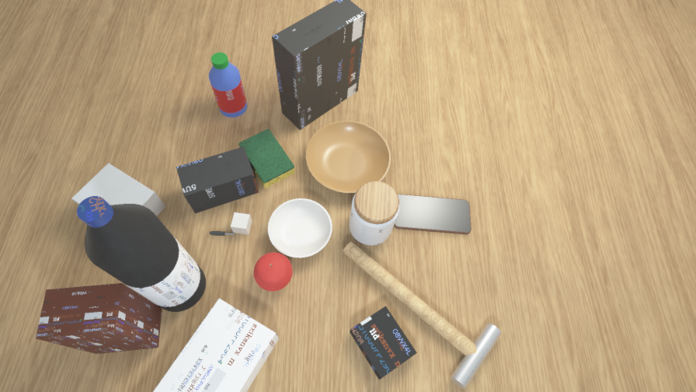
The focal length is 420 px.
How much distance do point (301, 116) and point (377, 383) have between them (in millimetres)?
509

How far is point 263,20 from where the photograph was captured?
102.3 centimetres

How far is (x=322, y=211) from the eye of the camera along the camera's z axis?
0.78 m

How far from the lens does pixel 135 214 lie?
49.9 cm

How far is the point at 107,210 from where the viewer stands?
1.480ft

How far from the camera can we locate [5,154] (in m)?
0.82

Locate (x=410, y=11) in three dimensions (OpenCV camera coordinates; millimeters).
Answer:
(158, -465, 1066)

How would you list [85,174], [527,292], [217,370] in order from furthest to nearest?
[85,174], [527,292], [217,370]

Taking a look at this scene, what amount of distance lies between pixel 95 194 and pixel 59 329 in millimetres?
271

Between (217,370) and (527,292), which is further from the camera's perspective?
(527,292)

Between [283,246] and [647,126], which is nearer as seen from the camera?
[283,246]

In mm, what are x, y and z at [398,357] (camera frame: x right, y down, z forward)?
(79, 253, 664)

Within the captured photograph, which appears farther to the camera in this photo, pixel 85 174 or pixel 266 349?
pixel 85 174

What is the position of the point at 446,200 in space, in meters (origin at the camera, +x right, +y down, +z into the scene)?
(0.190, 0.008, 0.819)

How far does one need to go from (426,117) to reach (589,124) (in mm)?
362

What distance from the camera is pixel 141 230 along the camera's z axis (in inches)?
19.59

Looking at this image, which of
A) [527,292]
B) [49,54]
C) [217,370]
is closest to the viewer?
[217,370]

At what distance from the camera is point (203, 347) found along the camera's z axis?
63.0cm

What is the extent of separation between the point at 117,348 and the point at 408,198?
1.795ft

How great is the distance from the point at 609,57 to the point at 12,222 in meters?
1.33

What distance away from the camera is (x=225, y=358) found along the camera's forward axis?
0.62 metres

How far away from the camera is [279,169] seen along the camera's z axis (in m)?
0.81

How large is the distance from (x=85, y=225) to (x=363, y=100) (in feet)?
1.96
